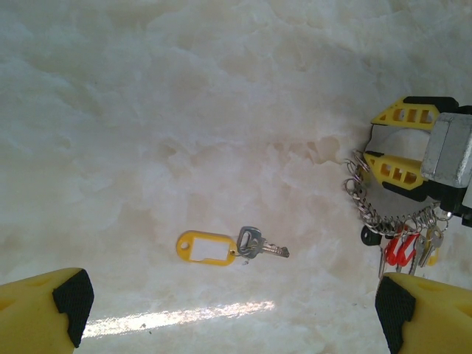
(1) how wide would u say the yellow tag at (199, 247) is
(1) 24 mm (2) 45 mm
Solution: (1) 24 mm
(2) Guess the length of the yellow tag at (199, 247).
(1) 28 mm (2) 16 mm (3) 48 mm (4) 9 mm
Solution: (3) 48 mm
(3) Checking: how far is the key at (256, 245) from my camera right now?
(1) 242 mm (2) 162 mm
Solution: (1) 242 mm
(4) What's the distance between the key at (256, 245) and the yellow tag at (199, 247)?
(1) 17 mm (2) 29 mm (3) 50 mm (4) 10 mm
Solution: (3) 50 mm
